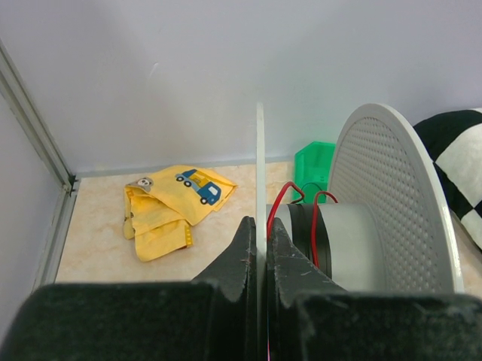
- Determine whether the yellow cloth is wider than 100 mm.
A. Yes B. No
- A
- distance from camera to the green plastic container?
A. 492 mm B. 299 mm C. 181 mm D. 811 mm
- D
